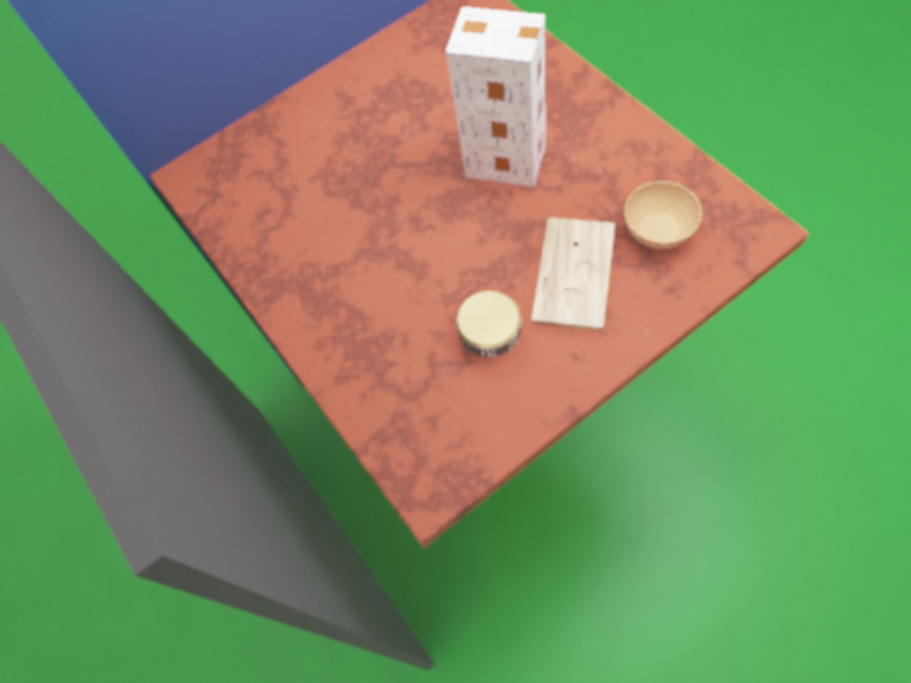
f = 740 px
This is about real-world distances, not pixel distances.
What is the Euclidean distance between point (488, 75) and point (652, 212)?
30 cm
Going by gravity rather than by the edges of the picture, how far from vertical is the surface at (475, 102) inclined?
0 deg
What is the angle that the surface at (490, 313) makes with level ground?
0 deg
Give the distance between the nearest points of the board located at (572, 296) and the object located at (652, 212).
2 cm
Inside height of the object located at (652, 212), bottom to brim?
4 cm
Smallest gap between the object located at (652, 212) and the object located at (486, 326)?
19 cm
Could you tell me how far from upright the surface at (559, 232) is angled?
90 deg
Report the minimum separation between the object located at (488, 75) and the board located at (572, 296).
7 cm
